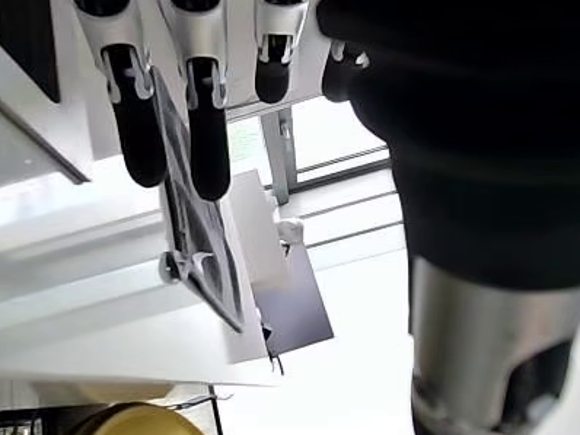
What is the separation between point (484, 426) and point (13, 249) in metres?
0.12

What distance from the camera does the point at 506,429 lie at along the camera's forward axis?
86 millimetres

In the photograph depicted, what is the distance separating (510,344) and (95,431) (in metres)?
0.32

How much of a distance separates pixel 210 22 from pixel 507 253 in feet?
0.32

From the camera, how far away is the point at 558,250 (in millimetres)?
68

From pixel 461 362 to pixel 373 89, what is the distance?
0.166 ft

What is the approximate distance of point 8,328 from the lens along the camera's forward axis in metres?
0.11

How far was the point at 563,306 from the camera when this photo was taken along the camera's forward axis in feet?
0.24

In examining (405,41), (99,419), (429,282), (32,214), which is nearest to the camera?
(405,41)

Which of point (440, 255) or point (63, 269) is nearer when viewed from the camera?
point (440, 255)

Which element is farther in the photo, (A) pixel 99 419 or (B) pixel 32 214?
(A) pixel 99 419

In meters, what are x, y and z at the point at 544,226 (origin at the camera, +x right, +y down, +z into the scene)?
(0.035, 0.001, 0.065)

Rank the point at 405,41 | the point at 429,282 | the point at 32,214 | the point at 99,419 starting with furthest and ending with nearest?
the point at 99,419 > the point at 32,214 > the point at 429,282 > the point at 405,41

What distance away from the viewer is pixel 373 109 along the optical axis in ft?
0.21

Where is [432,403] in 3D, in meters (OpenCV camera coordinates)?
(0.027, 0.035, 0.090)

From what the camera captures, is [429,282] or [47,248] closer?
[429,282]

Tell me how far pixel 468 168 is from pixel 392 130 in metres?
0.01

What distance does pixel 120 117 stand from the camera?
13.8cm

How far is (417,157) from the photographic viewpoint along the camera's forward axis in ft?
0.21

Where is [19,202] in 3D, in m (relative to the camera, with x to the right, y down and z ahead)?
(-0.081, -0.004, 0.133)

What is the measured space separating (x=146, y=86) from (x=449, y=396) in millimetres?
116

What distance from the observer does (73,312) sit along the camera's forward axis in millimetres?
153

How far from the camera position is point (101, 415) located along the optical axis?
0.34 m
